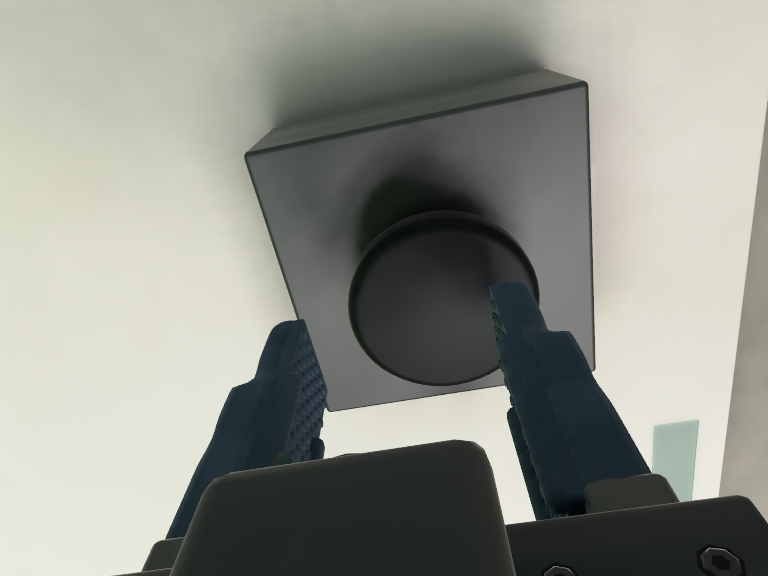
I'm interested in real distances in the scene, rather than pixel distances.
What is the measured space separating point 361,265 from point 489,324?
48 mm

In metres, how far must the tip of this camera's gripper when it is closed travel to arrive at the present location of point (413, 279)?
0.023

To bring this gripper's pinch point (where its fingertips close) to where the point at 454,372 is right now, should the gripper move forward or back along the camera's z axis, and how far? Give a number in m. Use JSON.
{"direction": "forward", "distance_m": 0.029}

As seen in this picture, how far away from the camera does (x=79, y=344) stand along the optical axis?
0.917 ft

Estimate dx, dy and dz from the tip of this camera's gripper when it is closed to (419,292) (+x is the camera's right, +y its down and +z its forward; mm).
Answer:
(6, -14, 14)

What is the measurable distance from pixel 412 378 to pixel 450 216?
6.1 centimetres

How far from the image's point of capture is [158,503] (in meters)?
0.336

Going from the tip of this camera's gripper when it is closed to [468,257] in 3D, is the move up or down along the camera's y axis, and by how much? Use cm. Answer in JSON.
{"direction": "up", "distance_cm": 2.6}

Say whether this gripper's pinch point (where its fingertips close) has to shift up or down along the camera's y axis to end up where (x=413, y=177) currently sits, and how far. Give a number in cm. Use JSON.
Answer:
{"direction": "up", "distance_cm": 5.5}

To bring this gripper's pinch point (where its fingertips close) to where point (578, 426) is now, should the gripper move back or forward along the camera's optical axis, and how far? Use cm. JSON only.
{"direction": "back", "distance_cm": 6.5}

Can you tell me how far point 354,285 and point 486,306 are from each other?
0.045 m

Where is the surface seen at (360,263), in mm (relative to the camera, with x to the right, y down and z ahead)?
(-8, -8, 171)

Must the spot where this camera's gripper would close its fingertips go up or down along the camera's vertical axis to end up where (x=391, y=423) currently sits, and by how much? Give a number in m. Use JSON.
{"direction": "down", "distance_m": 0.063}

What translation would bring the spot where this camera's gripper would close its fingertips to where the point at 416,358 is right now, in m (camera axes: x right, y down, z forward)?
(0.006, 0.009, 0.027)

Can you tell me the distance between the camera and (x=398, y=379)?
0.225 m

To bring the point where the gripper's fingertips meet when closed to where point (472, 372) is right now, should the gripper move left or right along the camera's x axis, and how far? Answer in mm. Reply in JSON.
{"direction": "right", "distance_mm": 26}

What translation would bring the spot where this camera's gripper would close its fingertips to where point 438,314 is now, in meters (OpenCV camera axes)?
(0.012, -0.007, 0.018)

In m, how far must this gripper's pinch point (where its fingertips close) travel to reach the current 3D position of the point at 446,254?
0.031

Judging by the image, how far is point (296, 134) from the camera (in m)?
0.195

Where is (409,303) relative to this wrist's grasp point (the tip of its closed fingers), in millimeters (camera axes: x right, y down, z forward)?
(3, -11, 16)
